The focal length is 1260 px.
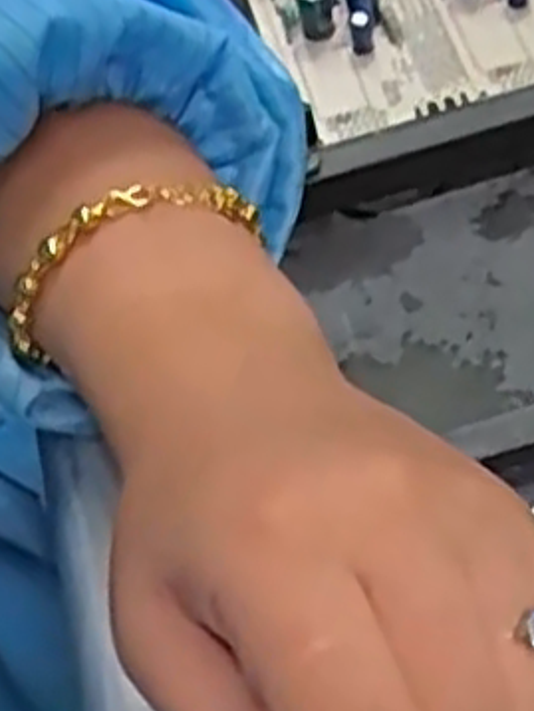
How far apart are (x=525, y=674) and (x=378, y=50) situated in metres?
0.211

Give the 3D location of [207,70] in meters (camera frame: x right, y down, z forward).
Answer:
(-0.013, -0.064, 0.286)

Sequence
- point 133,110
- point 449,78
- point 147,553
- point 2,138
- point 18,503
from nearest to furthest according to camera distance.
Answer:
point 147,553 < point 2,138 < point 133,110 < point 449,78 < point 18,503

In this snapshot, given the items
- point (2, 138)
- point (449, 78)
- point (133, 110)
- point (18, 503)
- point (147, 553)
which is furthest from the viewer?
point (18, 503)

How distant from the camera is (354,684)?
173 mm

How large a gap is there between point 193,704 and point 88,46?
0.133 m

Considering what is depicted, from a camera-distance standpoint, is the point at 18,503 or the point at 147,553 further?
the point at 18,503

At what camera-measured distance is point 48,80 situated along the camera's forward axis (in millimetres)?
262

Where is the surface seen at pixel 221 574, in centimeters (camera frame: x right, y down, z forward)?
(-0.7, 3.2, 18.6)

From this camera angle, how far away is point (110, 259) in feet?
0.836

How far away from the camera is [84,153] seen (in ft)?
0.908

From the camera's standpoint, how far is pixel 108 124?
0.283 meters

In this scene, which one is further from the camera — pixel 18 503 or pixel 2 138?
pixel 18 503

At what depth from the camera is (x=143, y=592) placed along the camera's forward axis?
204mm

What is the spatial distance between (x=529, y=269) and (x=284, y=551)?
0.913 feet

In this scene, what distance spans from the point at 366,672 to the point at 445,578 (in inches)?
0.93

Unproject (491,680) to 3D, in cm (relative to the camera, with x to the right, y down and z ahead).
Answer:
(3.4, 4.9, 18.9)

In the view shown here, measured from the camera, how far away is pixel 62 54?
25.4 centimetres

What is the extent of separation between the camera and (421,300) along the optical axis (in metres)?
0.443

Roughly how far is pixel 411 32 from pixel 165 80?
10.4 centimetres

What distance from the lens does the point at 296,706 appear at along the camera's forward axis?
0.172 meters

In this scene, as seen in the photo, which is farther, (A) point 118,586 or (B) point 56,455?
(B) point 56,455
